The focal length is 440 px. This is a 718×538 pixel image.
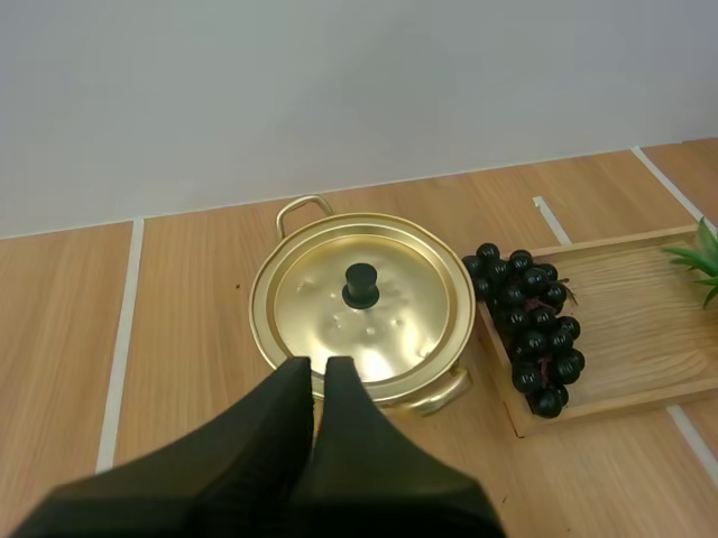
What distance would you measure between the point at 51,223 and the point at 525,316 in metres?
0.489

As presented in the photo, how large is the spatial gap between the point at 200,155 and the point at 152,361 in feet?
0.673

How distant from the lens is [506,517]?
30.5 centimetres

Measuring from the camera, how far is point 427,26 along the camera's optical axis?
380mm

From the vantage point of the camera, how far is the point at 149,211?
0.480 meters

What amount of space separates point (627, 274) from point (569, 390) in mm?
149

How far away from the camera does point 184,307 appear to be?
0.413 meters

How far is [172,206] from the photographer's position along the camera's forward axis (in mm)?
482

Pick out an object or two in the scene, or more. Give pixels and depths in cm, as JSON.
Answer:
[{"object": "gold pot", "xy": [359, 308], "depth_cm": 31.9}, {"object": "black knob", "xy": [361, 284], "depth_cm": 30.7}, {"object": "wooden tray", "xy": [638, 324], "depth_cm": 39.0}]

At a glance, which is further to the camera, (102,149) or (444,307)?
(102,149)

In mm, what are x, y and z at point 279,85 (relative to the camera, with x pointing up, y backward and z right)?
(167, -397, -79)

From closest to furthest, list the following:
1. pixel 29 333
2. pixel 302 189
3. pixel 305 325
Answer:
1. pixel 305 325
2. pixel 29 333
3. pixel 302 189

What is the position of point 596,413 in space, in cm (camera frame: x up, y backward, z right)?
(-11.1, -33.0, 17.5)

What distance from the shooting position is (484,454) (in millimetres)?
331

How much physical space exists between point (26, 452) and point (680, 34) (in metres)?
0.701

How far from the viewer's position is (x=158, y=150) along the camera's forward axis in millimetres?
423

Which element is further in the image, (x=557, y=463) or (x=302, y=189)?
(x=302, y=189)

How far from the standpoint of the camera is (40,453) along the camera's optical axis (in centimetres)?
33.1
